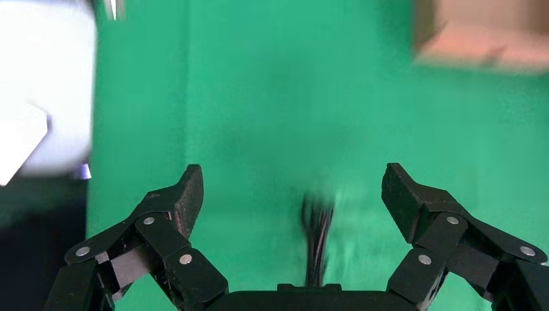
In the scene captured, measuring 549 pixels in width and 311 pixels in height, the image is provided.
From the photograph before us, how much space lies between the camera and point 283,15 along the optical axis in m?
0.32

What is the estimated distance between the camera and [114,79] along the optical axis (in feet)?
0.95

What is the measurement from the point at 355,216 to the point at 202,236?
0.16 metres

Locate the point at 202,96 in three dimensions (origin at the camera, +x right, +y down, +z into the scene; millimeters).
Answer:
(-78, -66, 299)

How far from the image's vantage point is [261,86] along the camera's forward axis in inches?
12.10

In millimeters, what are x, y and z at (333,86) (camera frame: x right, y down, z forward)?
(64, -81, 317)

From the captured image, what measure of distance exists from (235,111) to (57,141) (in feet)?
0.59

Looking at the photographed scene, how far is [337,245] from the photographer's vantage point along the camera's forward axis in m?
0.30

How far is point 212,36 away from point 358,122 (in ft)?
0.61

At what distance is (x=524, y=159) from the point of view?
1.108 feet

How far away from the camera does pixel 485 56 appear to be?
0.34 metres

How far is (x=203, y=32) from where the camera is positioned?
12.02 inches

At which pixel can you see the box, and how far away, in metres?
[480,39], 0.327 metres

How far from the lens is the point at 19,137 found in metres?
0.27

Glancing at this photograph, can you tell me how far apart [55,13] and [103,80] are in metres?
0.09
